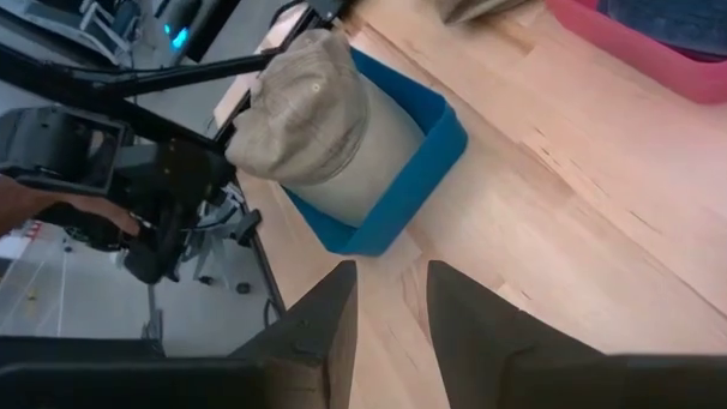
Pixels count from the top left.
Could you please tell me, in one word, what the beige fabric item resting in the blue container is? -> Cap
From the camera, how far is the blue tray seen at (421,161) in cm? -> 37.8 cm
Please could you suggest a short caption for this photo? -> Gripper above a wooden table with bins
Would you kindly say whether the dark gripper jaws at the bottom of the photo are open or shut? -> They are open
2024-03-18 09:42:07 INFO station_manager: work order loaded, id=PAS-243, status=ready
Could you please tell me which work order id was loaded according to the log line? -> The work order id loaded was PAS-243.
